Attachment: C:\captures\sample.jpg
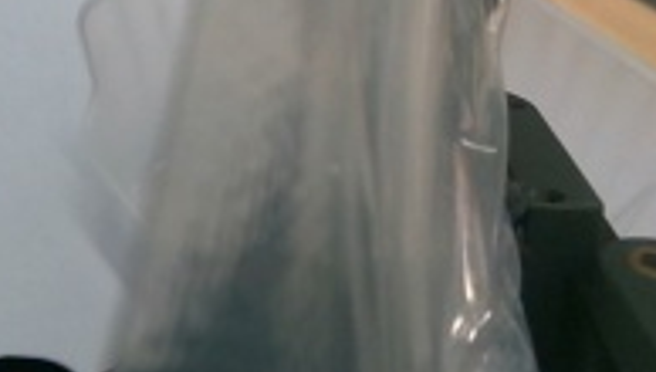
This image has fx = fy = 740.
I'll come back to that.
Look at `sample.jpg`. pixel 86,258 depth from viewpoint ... 0.297 m
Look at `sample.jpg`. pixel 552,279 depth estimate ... 0.081 m
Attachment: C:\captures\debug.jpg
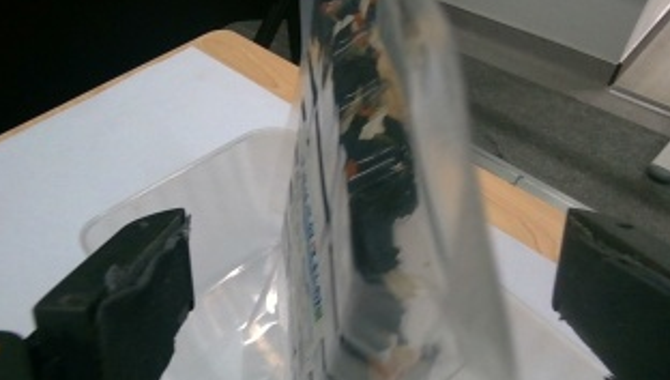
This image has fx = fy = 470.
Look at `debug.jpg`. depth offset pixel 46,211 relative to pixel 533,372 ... 0.138 m
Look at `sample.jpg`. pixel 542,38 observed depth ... 0.260 m
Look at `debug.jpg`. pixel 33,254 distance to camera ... 0.325 m
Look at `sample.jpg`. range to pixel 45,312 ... 0.285 m
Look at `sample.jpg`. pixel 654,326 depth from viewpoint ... 0.063 m
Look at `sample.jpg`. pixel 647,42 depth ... 0.384 m
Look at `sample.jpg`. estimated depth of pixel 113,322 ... 0.282 m
